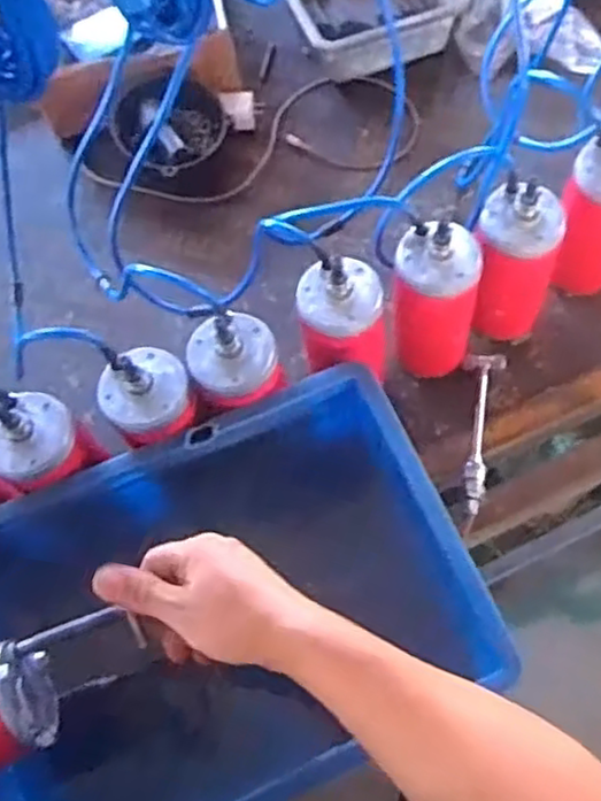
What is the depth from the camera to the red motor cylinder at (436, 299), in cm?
76.7
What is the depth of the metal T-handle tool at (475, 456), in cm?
80.3
